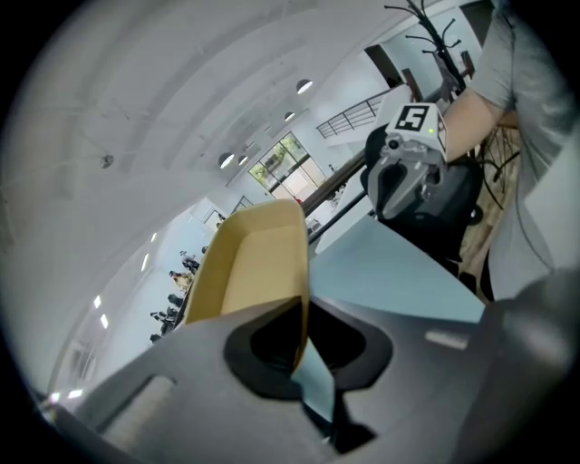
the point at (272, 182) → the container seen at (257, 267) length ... 667.8 cm
